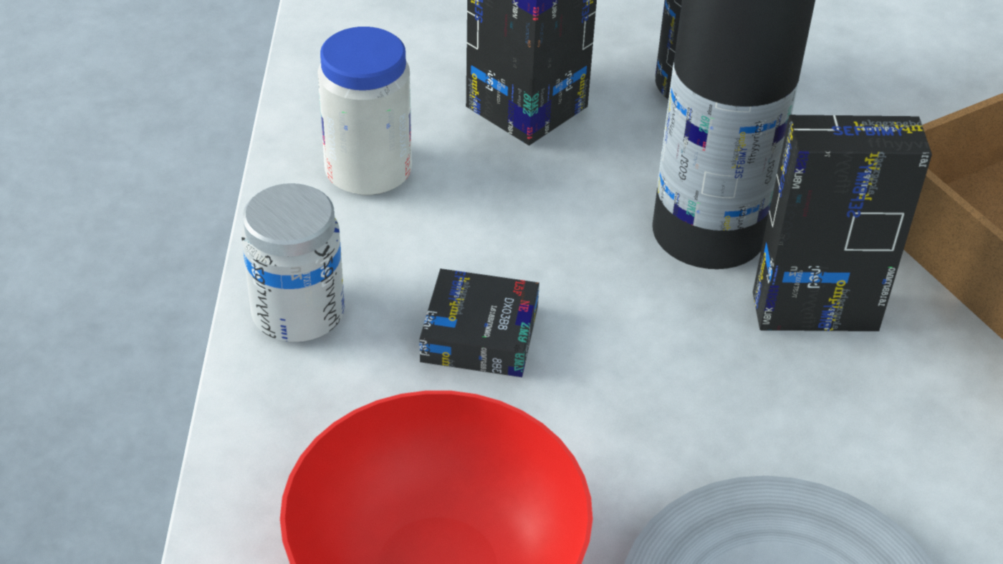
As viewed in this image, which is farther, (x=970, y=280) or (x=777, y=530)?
(x=970, y=280)

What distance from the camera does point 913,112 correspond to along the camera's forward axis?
1.27 metres

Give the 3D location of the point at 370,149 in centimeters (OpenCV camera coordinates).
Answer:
(-10.0, -10.0, 113.7)

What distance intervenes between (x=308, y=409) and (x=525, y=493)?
0.561 feet

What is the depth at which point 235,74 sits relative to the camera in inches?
109.25

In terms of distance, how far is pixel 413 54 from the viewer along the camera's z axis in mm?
1309

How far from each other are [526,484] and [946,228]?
38.3 cm

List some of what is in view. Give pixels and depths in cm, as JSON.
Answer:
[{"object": "box", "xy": [839, 221], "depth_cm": 100.8}]

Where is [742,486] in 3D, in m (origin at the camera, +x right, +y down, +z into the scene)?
(0.155, 0.132, 0.964)

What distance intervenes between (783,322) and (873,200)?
125 millimetres

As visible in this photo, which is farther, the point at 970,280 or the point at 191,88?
the point at 191,88

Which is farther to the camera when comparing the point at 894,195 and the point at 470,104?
the point at 470,104

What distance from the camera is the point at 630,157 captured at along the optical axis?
1219 millimetres

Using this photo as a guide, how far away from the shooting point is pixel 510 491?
0.95 m

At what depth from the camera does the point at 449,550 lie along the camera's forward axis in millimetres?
936

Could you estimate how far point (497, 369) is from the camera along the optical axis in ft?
3.42

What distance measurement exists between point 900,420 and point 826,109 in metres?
0.34

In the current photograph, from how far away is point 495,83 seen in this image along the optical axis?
1213mm
